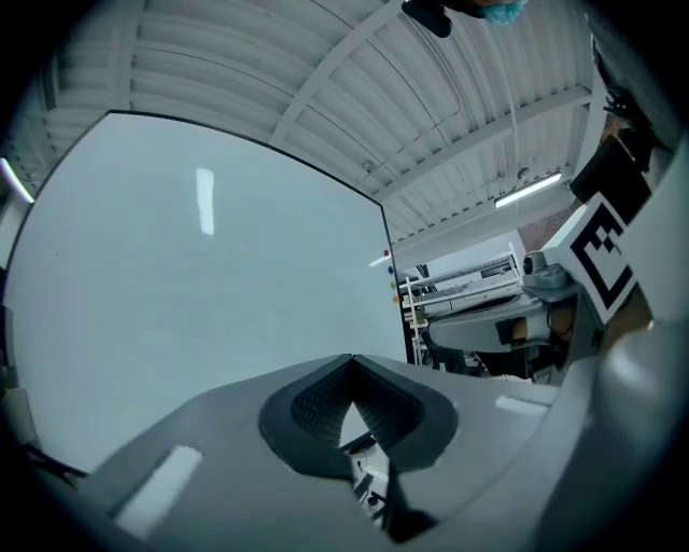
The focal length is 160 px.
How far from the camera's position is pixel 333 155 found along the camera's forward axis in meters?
1.566

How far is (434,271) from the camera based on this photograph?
4930 millimetres

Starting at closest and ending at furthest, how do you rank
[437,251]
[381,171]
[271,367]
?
[271,367] < [381,171] < [437,251]

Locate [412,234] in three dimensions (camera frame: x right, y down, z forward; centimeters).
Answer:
(136.6, -87.5, 333.1)

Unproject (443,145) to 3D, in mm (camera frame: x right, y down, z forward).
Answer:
(1060, -1477, 1406)

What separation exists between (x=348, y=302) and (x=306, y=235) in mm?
220

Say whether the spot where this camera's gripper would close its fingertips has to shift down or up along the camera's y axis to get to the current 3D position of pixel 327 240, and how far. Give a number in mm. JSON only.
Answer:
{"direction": "up", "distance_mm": 155}

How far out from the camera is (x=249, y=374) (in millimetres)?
250

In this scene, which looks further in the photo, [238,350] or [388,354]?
[388,354]

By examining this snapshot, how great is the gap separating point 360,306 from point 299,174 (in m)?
0.476

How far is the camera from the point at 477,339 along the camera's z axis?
10.5cm

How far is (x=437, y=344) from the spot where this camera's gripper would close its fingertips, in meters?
0.079

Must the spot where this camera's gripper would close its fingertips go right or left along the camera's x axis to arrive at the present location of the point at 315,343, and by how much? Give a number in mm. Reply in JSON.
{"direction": "left", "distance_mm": 86}

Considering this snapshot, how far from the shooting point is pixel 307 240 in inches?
16.86

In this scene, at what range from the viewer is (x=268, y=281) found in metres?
0.331

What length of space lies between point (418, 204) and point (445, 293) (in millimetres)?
2535

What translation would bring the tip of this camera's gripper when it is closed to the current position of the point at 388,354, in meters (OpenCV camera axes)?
(0.120, 0.209, 0.391)

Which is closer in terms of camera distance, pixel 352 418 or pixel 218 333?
pixel 218 333

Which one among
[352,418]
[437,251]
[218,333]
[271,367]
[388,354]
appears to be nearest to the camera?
[218,333]

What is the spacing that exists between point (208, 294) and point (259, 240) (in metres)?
0.160

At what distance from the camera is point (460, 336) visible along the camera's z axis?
11.5cm

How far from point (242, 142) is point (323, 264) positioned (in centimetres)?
46.8

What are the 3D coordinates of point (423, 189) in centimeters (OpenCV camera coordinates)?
(107.4, -124.5, 208.8)

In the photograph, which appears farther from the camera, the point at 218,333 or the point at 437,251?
the point at 437,251

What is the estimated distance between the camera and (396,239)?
11.579ft

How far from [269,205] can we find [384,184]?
6.798 ft

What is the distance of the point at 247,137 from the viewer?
38.3 centimetres
